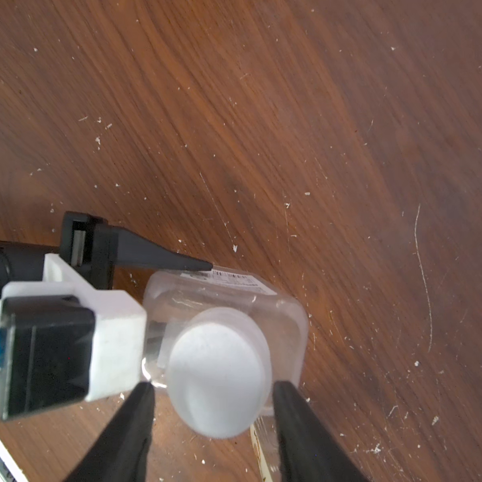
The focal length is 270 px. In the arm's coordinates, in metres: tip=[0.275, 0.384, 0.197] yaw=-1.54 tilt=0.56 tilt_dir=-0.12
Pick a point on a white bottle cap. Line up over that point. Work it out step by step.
White bottle cap: at (217, 410)
Spot straight below the gripper: (203, 390)
Error right in the image: about 0.006 m
Error up in the image: about -0.007 m
Image right, in the arm's axes = (cos(yaw), sin(yaw)) = (cos(-1.54), sin(-1.54)) = (0.031, -1.000)
Image up, in the arm's axes = (-sin(yaw), cos(yaw)) = (1.000, 0.031)
Move = error right * image right + error up * image up = 0.006 * (0.031, -1.000) + (-0.007) * (1.000, 0.031) = (-0.007, -0.006) m
Goal = tip + move = (0.275, 0.384) + (-0.007, -0.006) = (0.268, 0.378) m
Distance to move = sqrt((-0.007)^2 + (-0.006)^2) = 0.009 m
Lined up before moving (within 0.02 m)? 0.009 < 0.02, so yes
